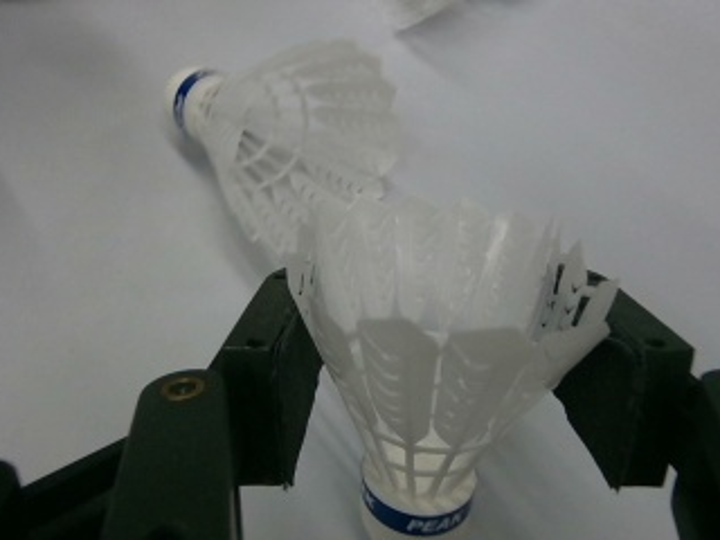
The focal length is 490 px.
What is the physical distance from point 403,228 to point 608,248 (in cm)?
9.3

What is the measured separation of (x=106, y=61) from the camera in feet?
0.683

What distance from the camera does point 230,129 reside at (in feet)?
0.487

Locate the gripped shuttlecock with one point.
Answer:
(442, 338)

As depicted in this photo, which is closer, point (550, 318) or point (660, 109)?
point (550, 318)

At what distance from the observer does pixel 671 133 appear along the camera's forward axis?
18.2 cm

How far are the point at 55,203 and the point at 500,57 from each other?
181 mm

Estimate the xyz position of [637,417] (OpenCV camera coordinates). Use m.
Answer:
(0.040, 0.021, 0.068)

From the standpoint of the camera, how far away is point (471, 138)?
0.183m

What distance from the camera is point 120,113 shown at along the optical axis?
193 mm

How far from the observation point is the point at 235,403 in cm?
7.1

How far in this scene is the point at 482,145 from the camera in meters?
0.182

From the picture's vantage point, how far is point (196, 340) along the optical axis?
146mm

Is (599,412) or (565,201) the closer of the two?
(599,412)

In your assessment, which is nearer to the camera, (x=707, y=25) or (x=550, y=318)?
(x=550, y=318)

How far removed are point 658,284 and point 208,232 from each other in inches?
5.80

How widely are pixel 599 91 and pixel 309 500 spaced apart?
7.34 inches

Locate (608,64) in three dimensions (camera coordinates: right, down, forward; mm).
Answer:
(107, -88, 203)
